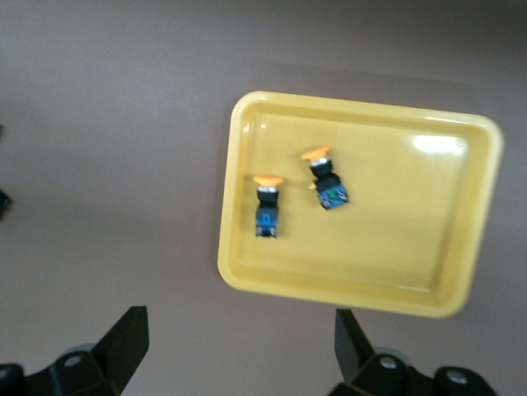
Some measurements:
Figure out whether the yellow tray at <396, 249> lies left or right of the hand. right
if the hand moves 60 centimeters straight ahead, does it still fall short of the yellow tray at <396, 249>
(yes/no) no
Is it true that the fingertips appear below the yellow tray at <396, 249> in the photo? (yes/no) yes
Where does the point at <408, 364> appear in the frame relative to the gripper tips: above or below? below
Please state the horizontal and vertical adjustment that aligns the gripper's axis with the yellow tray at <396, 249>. right 19.5 centimeters, down 4.2 centimeters
